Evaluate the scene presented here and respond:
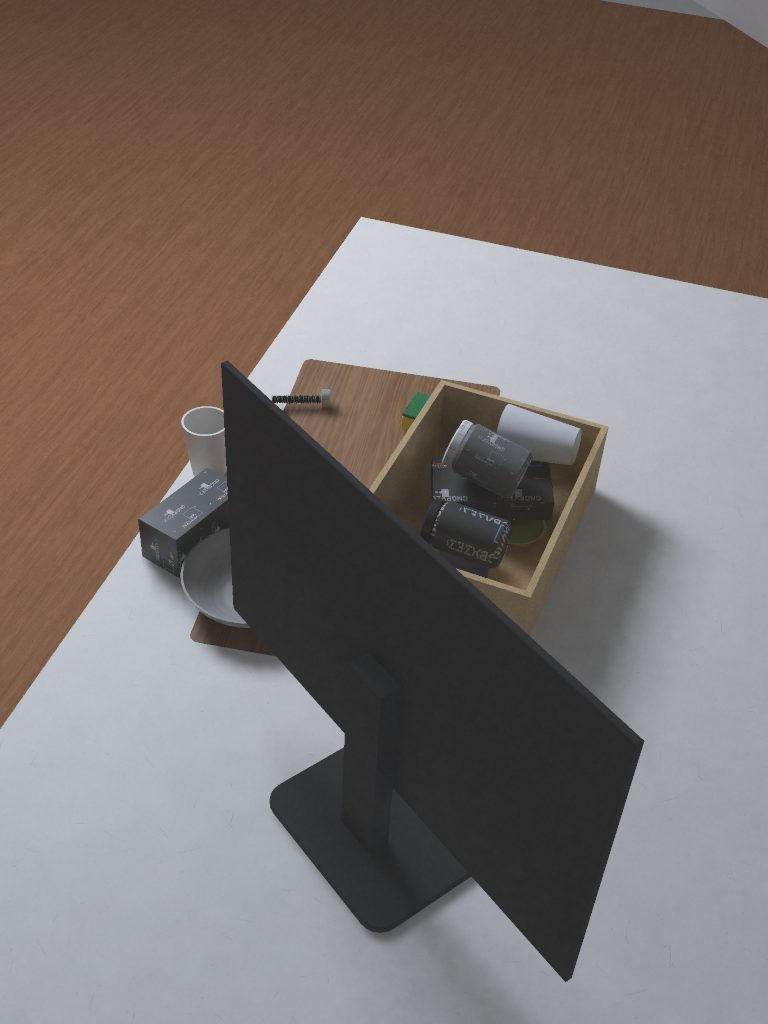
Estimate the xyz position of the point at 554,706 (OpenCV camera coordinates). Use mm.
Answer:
(136, 155, 977)

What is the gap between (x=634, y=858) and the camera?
1379 mm

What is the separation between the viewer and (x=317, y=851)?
135.5 centimetres

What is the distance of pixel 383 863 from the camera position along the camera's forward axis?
4.421 feet

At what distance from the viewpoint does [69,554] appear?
277.4 cm

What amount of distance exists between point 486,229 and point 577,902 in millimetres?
3173

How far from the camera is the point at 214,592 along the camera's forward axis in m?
1.649

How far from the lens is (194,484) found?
171.0 centimetres

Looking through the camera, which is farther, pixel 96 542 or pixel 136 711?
pixel 96 542

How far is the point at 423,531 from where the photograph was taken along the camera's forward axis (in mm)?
1631

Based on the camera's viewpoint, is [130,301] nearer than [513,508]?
No

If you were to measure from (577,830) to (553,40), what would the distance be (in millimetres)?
4812

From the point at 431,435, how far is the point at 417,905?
76.0cm

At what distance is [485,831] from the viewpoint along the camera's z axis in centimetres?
116.2

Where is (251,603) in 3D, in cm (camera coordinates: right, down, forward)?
(-15.5, 10.7, 142.8)

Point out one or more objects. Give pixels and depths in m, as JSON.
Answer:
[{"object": "cup", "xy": [205, 439], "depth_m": 1.759}]

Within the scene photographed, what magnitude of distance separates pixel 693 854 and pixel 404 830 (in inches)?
12.96

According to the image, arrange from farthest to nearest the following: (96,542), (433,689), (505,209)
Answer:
(505,209)
(96,542)
(433,689)
